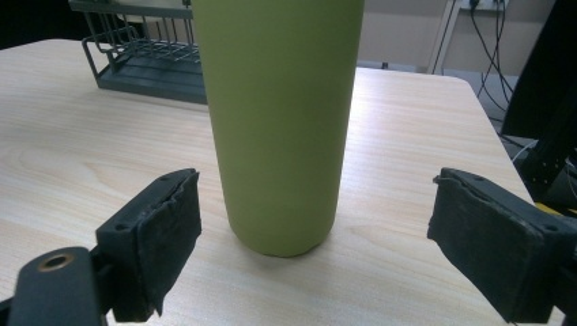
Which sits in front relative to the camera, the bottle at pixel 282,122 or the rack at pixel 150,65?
bottle
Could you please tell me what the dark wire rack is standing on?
The dark wire rack is standing on a light wood-grain table.
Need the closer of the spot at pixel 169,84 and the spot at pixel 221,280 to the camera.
spot at pixel 221,280
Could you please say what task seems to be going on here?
The gripper seems to be lining up to grasp the green cylindrical object.
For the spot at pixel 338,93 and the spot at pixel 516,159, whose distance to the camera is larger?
spot at pixel 516,159
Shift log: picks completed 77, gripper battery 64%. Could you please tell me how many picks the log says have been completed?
77 picks
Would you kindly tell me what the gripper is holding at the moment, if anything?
The gripper does not appear to be holding anything, as its jaws are open.
